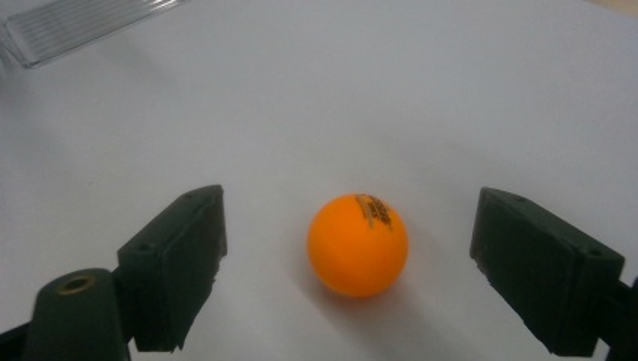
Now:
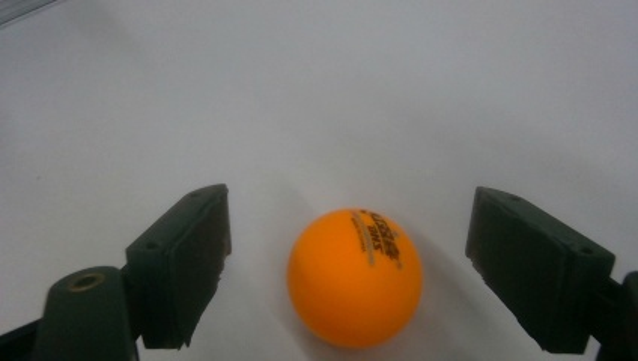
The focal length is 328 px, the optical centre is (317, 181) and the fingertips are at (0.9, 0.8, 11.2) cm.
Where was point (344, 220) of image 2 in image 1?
[349, 200]
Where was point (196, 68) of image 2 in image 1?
[217, 94]
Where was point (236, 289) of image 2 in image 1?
[254, 272]
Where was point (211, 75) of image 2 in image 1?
[230, 100]
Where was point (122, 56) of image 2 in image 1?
[153, 84]
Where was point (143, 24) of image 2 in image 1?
[171, 59]
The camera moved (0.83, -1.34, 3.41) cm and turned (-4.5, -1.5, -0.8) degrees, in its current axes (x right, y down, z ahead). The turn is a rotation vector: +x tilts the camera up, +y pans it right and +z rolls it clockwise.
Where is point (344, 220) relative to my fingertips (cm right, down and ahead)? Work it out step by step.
Same point in image 1: (349, 200)
Lens distortion: small
Without the rotation = (349, 200) rotated by (4.5, 1.5, 0.8) degrees = (358, 175)
Disparity in y = 175 - 220 = -45 px
Pixels from centre = 175 - 181 = -6 px
Depth = (focal length · move down - pixels from centre · move ahead) / disparity = (328 · (-1.34) - (-6) · 3.41) / (-45) = (-439.52 - (-20.46)) / (-45) = -419.06 / (-45) = 9.3 cm
Right of the camera = (x - centre x) · depth / focal length = (344 - 317) · 9.3 / 328 = 0.8 cm
Down from the camera = (y - centre y) · depth / focal length = (220 - 181) · 9.3 / 328 = 1.1 cm
Offset = (right, down, depth) - fingertips = (0.8, 1.1, 9.3) - (0.9, 0.8, 11.2) = (-0.1, 0.3, -1.9) cm
Between the fingers? yes
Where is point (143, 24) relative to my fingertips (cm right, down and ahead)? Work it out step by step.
Same point in image 1: (171, 59)
Lens distortion: small
Without the rotation = (171, 59) rotated by (4.5, 1.5, 0.8) degrees = (178, 28)
Disparity in x = 178 - 143 = 35 px
Pixels from centre = 178 - 317 = -139 px
Depth = (focal length · move right - pixels from centre · move ahead) / disparity = (328 · 0.83 - (-139) · 3.41) / 35 = (272.24 - (-473.99)) / 35 = 746.23 / 35 = 21.3 cm
Right of the camera = (x - centre x) · depth / focal length = (143 - 317) · 21.3 / 328 = -11.3 cm
Down from the camera = (y - centre y) · depth / focal length = (24 - 181) · 21.3 / 328 = -10.2 cm
Offset = (right, down, depth) - fingertips = (-11.3, -10.2, 21.3) - (0.9, 0.8, 11.2) = (-12.2, -11.0, 10.1) cm
Between the fingers? no
